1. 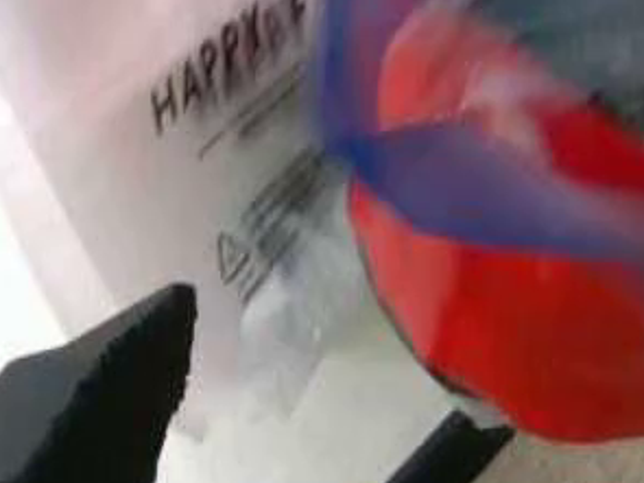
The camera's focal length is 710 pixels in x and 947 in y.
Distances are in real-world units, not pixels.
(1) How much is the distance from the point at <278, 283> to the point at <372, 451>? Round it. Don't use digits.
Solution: Seven inches
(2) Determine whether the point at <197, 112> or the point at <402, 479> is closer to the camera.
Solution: The point at <197, 112>
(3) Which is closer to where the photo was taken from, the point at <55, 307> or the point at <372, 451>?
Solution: The point at <55, 307>
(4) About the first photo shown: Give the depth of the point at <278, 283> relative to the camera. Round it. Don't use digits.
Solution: Fourteen inches
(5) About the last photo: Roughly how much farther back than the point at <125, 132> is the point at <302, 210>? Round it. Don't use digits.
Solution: Two inches
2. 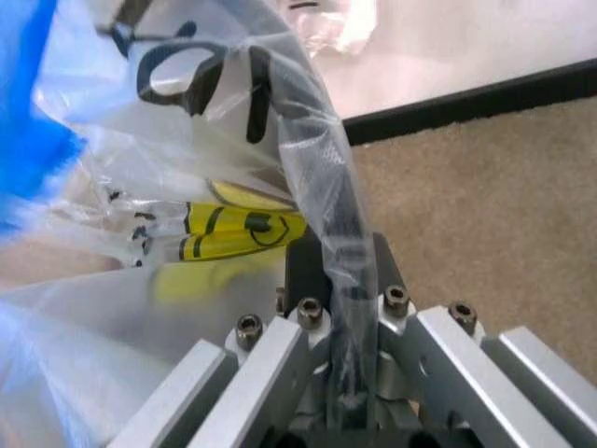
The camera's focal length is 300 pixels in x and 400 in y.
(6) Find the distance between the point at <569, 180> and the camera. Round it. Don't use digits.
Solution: Seventeen inches
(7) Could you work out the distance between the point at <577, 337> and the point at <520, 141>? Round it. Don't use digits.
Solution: Nine inches
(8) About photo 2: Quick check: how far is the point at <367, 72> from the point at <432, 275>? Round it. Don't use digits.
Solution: Ten inches
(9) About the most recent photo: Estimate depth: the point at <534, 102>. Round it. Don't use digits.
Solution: Nineteen inches
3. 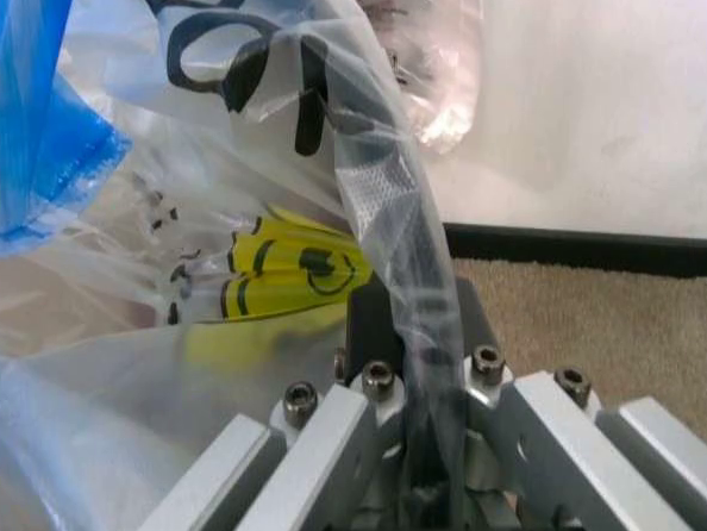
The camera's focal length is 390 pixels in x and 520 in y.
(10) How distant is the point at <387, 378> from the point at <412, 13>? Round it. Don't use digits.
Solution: Thirteen inches
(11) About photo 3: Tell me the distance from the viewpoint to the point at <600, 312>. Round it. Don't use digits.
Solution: Twenty inches
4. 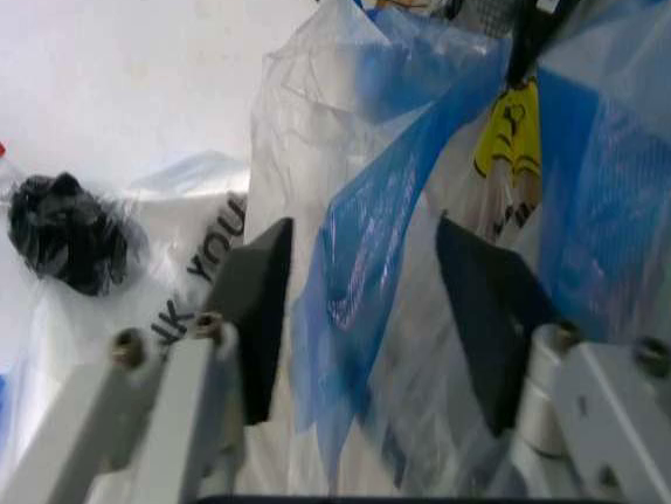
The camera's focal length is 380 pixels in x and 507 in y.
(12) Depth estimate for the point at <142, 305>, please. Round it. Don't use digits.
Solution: Fourteen inches
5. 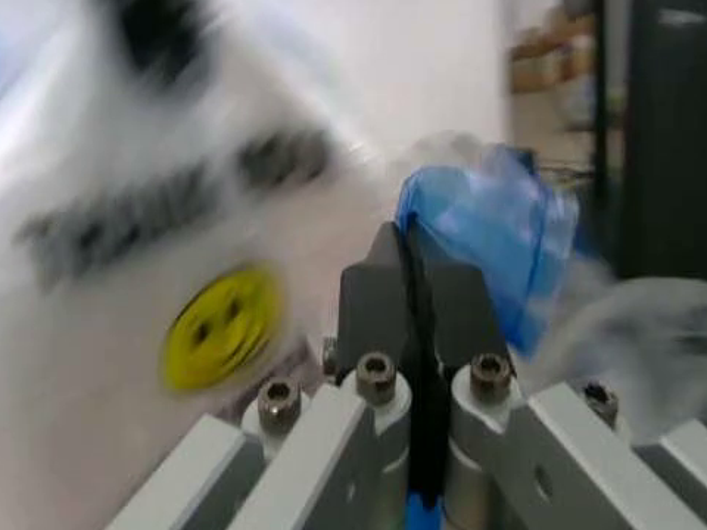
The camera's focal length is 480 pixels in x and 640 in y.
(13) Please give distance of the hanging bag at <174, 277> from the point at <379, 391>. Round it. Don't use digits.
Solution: Eleven inches
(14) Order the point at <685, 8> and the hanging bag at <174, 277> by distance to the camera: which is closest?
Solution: The hanging bag at <174, 277>
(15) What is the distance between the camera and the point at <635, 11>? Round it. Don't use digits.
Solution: Twenty-seven inches
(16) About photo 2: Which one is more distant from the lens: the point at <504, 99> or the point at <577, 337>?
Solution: The point at <504, 99>
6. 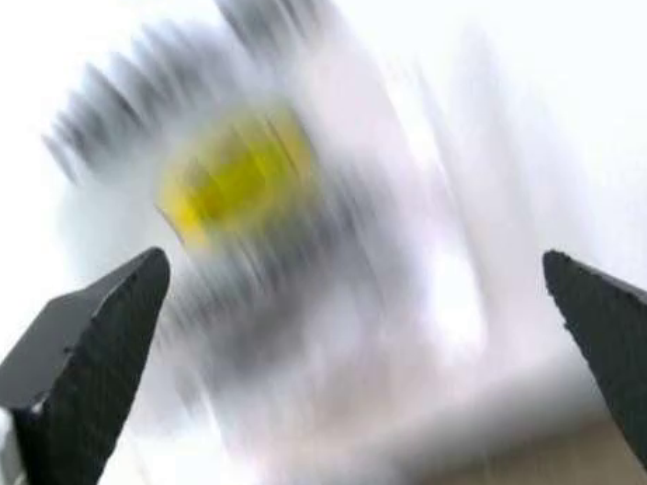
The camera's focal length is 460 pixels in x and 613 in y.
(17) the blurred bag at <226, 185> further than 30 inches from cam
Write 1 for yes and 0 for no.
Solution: 0
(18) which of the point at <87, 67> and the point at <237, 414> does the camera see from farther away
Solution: The point at <237, 414>
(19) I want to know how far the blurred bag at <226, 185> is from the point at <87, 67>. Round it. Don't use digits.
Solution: Five inches
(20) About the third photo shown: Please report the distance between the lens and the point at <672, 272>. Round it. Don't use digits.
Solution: Twenty inches
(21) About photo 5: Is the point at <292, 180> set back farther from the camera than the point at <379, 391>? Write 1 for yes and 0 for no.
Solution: 1
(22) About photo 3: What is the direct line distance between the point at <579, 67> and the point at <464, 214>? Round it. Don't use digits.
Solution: Eight inches
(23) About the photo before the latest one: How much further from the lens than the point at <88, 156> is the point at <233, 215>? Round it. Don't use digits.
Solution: Four inches
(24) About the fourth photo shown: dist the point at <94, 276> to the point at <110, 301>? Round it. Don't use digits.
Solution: One inch
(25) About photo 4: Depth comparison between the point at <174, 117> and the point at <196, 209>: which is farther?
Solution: The point at <174, 117>
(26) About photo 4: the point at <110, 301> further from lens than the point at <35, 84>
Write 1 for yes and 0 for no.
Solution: 0
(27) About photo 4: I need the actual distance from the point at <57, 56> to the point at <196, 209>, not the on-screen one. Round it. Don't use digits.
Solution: Eight inches
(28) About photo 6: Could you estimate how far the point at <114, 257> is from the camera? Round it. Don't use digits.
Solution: Fifteen inches
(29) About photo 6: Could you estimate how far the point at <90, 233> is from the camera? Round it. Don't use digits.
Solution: Fifteen inches
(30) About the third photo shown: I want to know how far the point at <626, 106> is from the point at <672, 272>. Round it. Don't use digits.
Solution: Nine inches
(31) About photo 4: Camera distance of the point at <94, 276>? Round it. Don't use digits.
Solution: Fourteen inches
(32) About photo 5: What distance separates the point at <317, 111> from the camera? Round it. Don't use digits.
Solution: Sixteen inches
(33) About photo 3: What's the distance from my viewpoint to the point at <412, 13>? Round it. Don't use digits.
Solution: Fourteen inches
